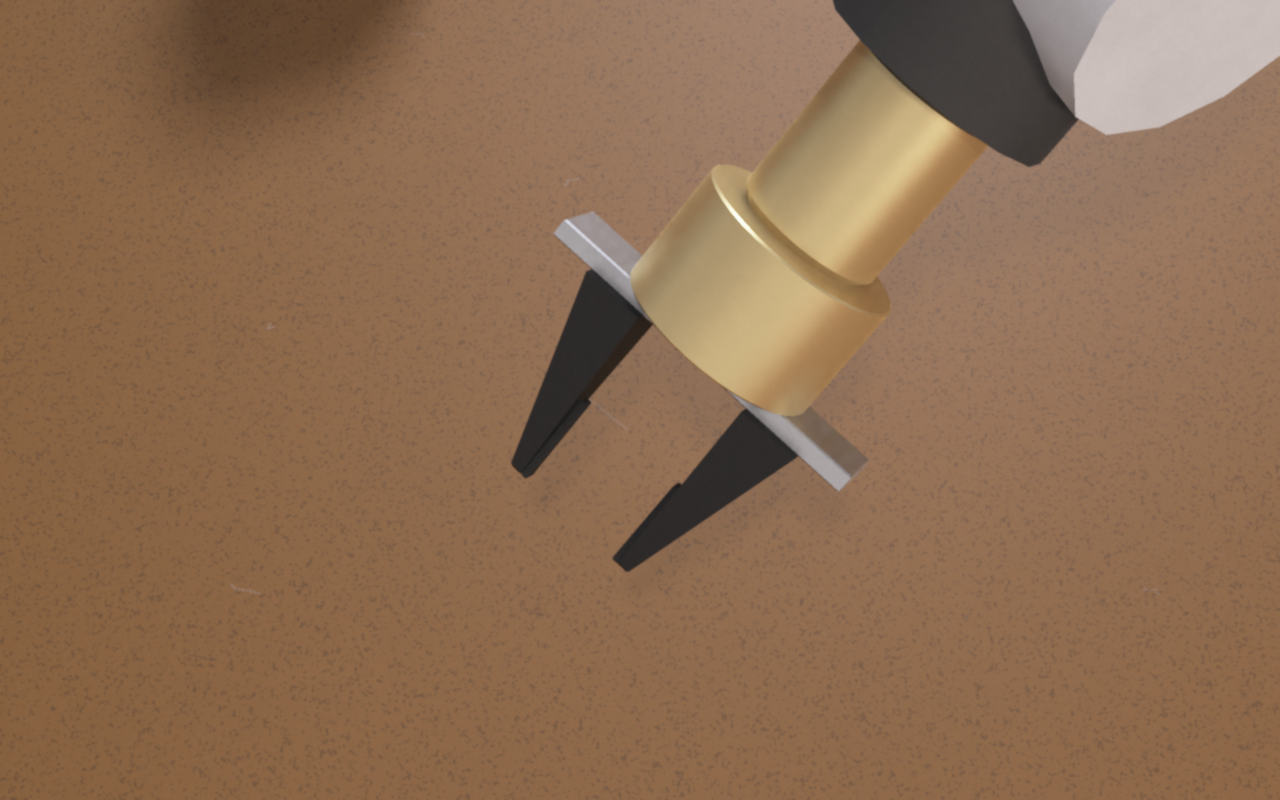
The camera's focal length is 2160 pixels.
> please estimate depth for the spot at x=750, y=501
Measure in metres.
0.811m
> How much distance separates the camera from the spot at x=919, y=24 in metres?
0.533m
> Please report the distance between the lens and the spot at x=708, y=710. Measure in metres.
0.772m
> Which one's further back, the spot at x=1009, y=14 or the spot at x=564, y=451?
The spot at x=564, y=451
> For this image, determine the depth of the spot at x=1238, y=76. Measure in metres.
0.559m
